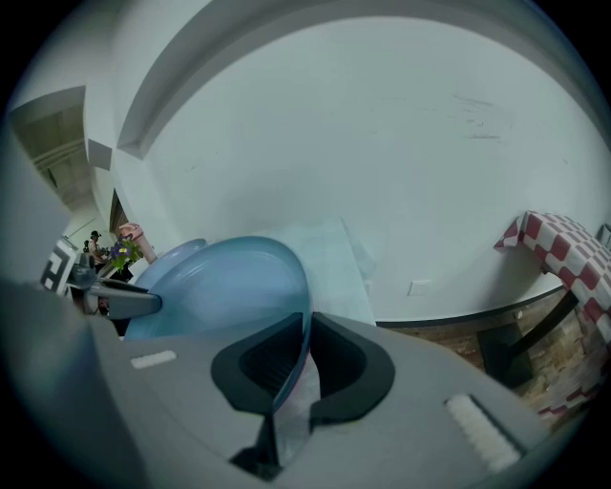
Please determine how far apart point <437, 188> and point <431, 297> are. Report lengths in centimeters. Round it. 48 cm
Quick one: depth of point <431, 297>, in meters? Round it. 0.50 m
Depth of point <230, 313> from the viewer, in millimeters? 149 mm
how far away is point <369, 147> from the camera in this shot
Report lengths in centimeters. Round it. 32 cm
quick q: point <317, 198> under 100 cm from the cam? yep
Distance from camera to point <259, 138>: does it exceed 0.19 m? yep
